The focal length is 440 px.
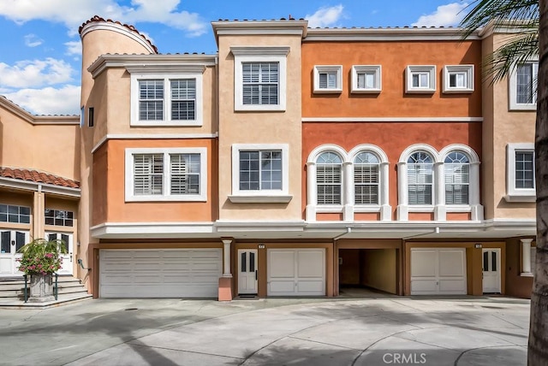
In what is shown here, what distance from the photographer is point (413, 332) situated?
10.6m

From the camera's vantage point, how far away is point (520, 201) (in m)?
14.5

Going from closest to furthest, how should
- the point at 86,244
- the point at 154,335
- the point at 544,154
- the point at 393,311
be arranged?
the point at 544,154 < the point at 154,335 < the point at 393,311 < the point at 86,244

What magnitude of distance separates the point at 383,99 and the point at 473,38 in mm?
3916

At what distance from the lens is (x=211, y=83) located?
51.3 ft

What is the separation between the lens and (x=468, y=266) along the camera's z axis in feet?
59.9

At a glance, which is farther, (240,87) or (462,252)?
(462,252)

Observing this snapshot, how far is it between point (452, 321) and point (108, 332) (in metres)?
9.24

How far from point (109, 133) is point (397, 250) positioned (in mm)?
12347

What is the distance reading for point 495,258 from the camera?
18531 millimetres

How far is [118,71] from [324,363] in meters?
12.6

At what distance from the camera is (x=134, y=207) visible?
15.3 metres

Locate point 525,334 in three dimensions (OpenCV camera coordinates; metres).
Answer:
(6.11, 3.69, 10.59)

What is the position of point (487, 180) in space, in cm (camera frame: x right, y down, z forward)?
(734, -7, 1496)

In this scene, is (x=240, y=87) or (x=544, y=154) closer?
(x=544, y=154)

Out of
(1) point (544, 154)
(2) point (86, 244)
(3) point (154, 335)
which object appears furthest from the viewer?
(2) point (86, 244)

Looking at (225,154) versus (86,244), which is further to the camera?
(86,244)

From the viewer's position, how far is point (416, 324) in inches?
457

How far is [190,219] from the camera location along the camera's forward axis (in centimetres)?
1529

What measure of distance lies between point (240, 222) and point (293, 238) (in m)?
3.40

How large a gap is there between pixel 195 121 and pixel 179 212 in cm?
332

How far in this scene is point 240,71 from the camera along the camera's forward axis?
49.5 ft

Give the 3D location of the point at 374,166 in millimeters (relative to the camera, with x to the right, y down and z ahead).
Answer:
(3567, -592, 15445)
